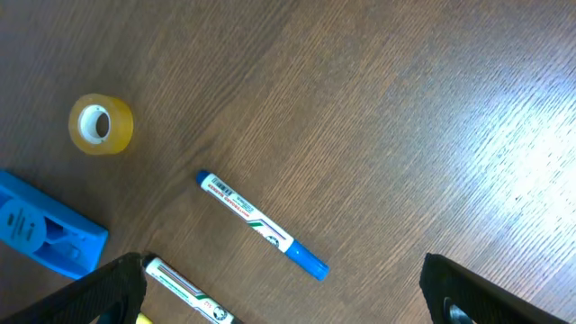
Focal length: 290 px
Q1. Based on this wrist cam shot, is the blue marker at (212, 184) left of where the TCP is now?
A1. yep

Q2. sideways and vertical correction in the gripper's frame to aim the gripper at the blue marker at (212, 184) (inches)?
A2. 2.5 in left / 2.1 in down

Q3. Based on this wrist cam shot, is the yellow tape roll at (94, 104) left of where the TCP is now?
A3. yep

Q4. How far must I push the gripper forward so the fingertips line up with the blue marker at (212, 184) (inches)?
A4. 5.9 in

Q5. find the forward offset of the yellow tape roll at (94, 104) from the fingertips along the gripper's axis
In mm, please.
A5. 187 mm

